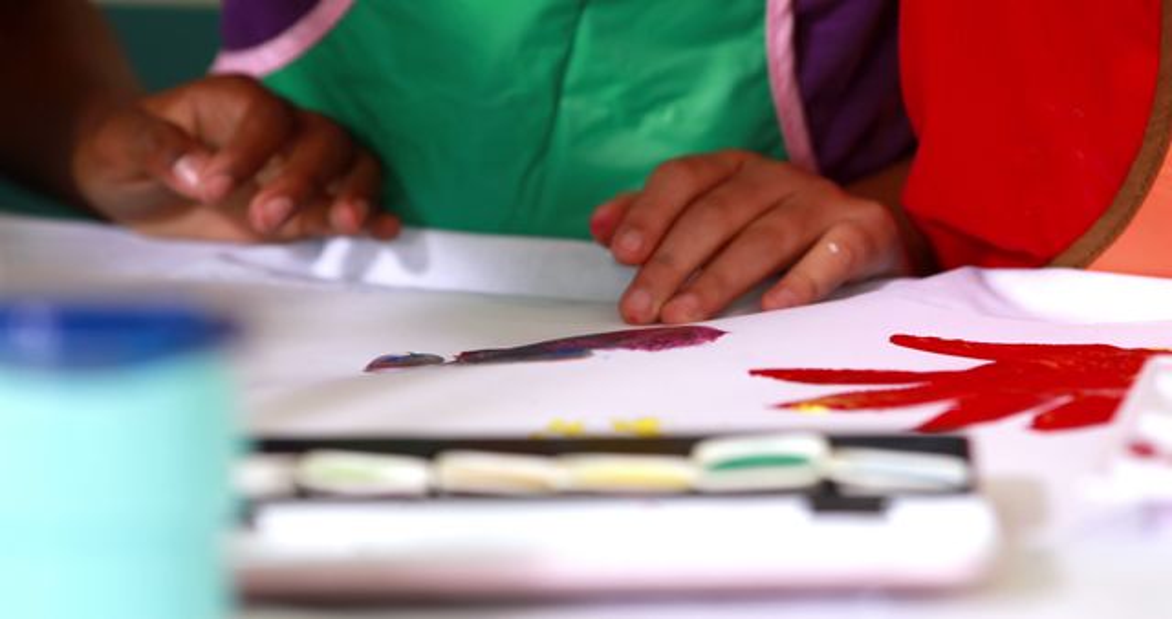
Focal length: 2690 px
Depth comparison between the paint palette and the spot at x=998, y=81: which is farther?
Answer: The spot at x=998, y=81
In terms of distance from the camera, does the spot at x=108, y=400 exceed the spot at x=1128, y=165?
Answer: No
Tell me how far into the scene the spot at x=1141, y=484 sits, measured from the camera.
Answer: Approximately 28.0in
